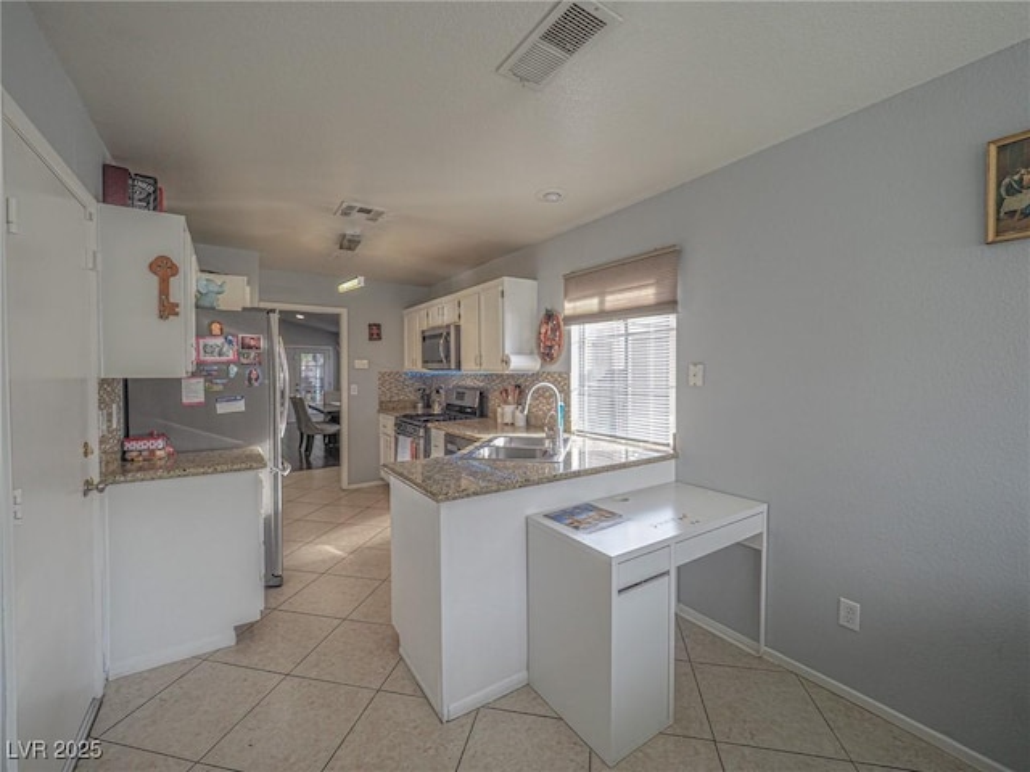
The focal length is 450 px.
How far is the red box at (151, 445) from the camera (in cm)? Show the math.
Edges: (122, 451), (172, 445)
True span ≈ 25.2 cm
Span in the image = √((172 − 122)² + (451 − 445)²) = 50 px
Depth = focal length × true span / span in the image = 450 × 25.2 / 50 = 226.8 cm
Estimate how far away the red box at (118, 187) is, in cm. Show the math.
Edges: (117, 165), (117, 206)
True span ≈ 17.9 cm
Span in the image = 206 − 165 = 41 px
Depth = focal length × true span / span in the image = 450 × 17.9 / 41 = 196.5 cm
